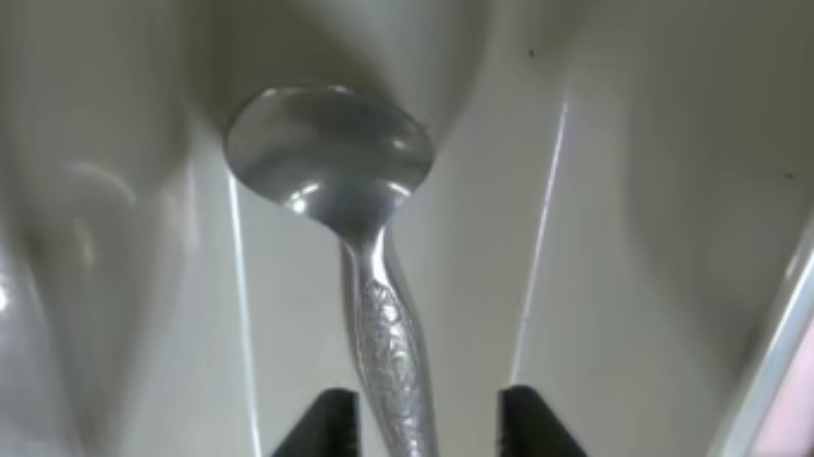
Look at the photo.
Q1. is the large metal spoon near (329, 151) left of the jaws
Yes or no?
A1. yes

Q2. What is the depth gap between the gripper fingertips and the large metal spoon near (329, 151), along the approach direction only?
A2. 0.032 m forward.

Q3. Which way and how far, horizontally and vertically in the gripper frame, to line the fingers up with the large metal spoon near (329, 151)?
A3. 0.015 m left, 0.022 m up.

